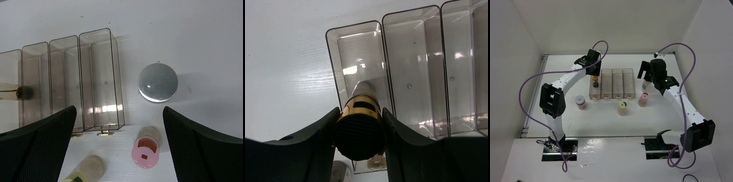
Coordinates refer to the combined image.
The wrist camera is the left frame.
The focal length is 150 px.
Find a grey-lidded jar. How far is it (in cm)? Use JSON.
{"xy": [157, 82], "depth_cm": 21.2}
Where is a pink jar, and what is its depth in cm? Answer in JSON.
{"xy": [145, 152], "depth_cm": 24.7}
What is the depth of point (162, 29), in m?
0.37
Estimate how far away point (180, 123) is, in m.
0.10
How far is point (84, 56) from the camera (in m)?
0.41
